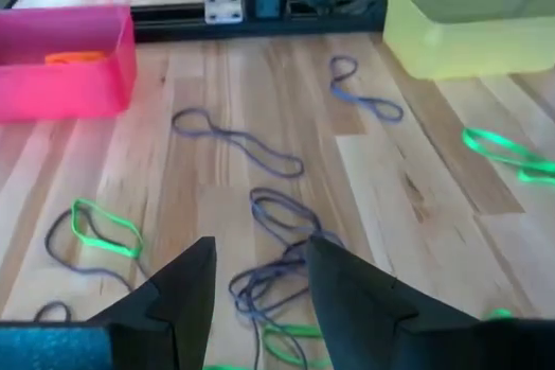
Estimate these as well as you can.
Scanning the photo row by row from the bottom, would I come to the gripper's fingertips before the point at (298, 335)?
No.
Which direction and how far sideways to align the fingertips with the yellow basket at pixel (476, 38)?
For the yellow basket at pixel (476, 38): 0.237 m right.
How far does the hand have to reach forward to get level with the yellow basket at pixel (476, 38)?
0.285 m more.
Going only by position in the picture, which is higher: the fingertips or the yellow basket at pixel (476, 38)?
In the picture, the yellow basket at pixel (476, 38) appears higher than the fingertips.
